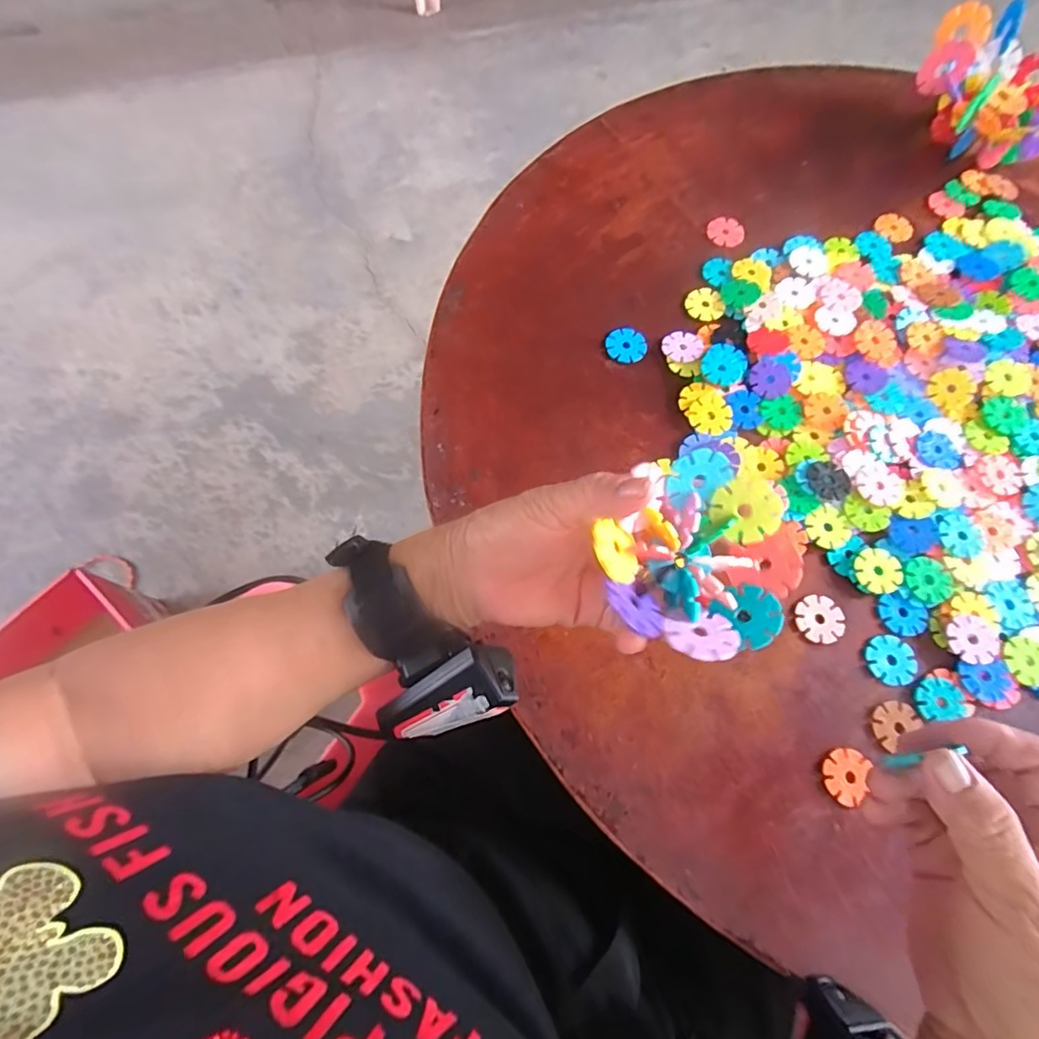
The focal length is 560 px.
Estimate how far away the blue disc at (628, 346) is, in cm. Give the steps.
Edges: (603, 346), (648, 346)
Physical span ≈ 3.7 cm
Apparent span = 648 - 603 = 45 px
Distance from the camera = focal length · physical span / apparent span = 560 · 3.7 / 45 = 46.0 cm
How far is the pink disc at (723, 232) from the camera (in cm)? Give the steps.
Edges: (705, 232), (745, 232)
Physical span ≈ 3.6 cm
Apparent span = 745 - 705 = 40 px
Distance from the camera = focal length · physical span / apparent span = 560 · 3.6 / 40 = 50.4 cm
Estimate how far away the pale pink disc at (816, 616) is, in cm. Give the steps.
Edges: (793, 619), (845, 619)
Physical span ≈ 3.5 cm
Apparent span = 845 - 793 = 52 px
Distance from the camera = focal length · physical span / apparent span = 560 · 3.5 / 52 = 37.7 cm
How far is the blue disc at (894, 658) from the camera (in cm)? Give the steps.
Edges: (864, 661), (918, 661)
Physical span ≈ 3.5 cm
Apparent span = 918 - 864 = 54 px
Distance from the camera = focal length · physical span / apparent span = 560 · 3.5 / 54 = 36.3 cm
